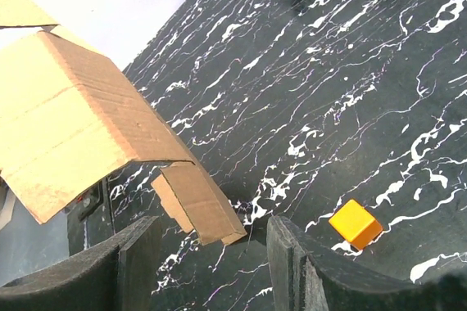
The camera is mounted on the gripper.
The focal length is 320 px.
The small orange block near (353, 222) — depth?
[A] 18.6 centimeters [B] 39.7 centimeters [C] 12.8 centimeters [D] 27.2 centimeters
[D] 27.2 centimeters
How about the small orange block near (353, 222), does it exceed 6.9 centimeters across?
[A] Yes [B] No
[B] No
